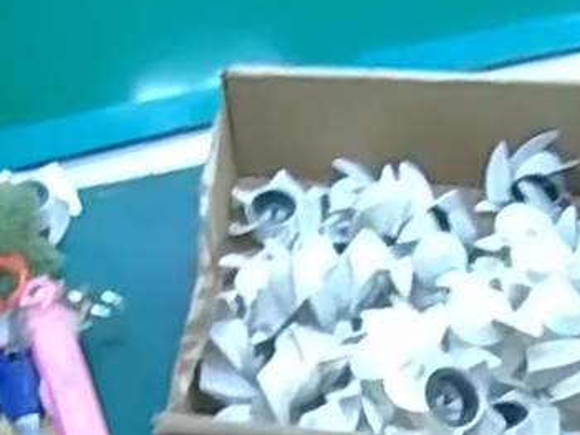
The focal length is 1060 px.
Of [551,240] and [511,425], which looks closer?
[511,425]

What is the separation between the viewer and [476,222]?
0.50 meters

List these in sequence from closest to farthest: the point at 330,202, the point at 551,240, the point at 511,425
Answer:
1. the point at 511,425
2. the point at 551,240
3. the point at 330,202

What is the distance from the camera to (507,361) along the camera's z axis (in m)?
0.43

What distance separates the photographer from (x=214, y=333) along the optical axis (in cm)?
44.1

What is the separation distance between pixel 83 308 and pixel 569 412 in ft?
0.71

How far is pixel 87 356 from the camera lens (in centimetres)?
46.6

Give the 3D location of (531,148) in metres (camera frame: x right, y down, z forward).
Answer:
(0.113, -0.032, 0.507)

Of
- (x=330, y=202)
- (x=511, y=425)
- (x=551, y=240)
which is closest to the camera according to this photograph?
(x=511, y=425)

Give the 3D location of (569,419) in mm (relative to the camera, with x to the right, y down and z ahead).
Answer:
(110, 79, 417)

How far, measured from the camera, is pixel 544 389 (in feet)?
1.39

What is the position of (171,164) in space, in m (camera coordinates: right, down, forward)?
(-0.063, -0.028, 0.561)

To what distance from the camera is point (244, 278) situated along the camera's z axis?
49.3 cm

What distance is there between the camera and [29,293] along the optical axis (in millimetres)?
475

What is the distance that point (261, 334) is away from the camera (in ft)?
1.53

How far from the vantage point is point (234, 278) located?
1.615 ft

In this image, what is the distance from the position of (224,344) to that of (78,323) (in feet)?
0.25

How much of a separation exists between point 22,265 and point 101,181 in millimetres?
83

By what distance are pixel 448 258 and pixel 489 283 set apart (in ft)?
0.14

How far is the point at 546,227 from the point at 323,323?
4.21 inches

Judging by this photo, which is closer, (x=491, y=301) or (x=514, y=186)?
(x=491, y=301)

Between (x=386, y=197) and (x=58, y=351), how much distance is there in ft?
0.54

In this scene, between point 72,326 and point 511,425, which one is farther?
point 72,326
